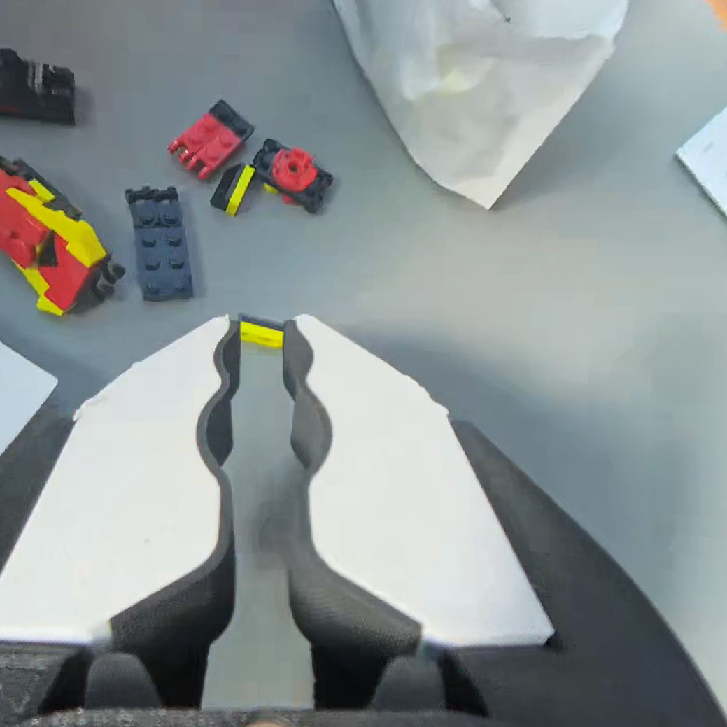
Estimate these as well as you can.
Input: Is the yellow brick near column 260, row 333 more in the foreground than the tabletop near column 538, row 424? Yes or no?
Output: yes
